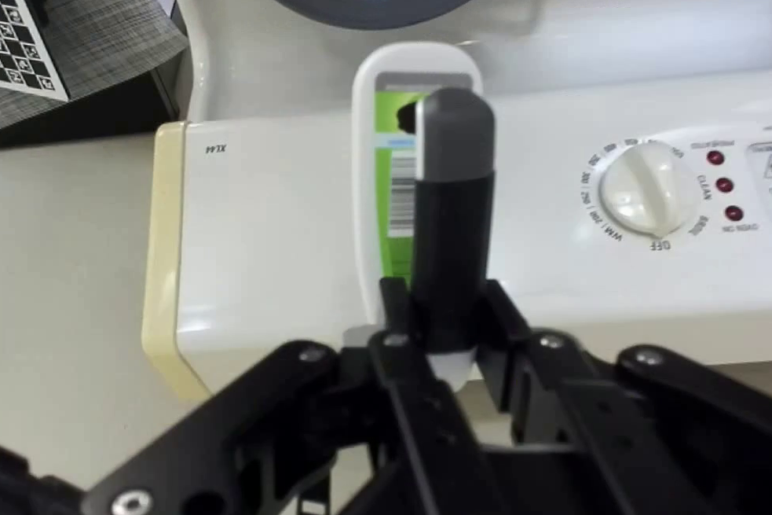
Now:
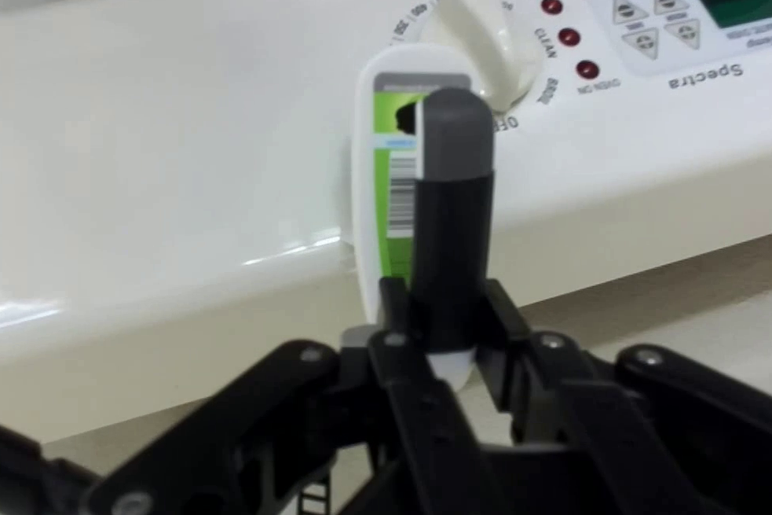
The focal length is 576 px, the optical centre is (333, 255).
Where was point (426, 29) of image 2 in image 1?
[609, 174]
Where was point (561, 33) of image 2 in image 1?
[719, 181]
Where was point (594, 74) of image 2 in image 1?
[739, 217]
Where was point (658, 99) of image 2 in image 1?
out of view
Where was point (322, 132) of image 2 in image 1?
[525, 230]
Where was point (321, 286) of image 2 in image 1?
hidden
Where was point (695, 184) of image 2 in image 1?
out of view
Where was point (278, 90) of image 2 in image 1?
[498, 195]
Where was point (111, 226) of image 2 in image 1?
hidden
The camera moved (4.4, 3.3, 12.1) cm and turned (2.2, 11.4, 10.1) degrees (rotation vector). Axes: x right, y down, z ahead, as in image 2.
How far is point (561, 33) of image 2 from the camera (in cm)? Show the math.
In image 1: (719, 181)
Lens distortion: small
Corrected for the turn = (719, 181) rotated by (-2.2, -11.4, -10.1) degrees = (555, 159)
Disparity in y = 159 - 33 = 126 px
Pixels from centre = 159 - 255 = -96 px
Depth = (focal length × move down - pixels from centre × move ahead) / disparity = (576 × 3.3 - (-96) × 12.1) / 126 = (1900.8 - (-1161.6)) / 126 = 3062.4 / 126 = 24.3 cm
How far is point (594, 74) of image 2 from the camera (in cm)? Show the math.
In image 1: (739, 217)
Lens distortion: small
Corrected for the turn = (739, 217) rotated by (-2.2, -11.4, -10.1) degrees = (577, 188)
Disparity in y = 188 - 74 = 114 px
Pixels from centre = 188 - 255 = -67 px
Depth = (focal length × move down - pixels from centre × move ahead) / disparity = (576 × 3.3 - (-67) × 12.1) / 114 = (1900.8 - (-810.7)) / 114 = 2711.5 / 114 = 23.8 cm
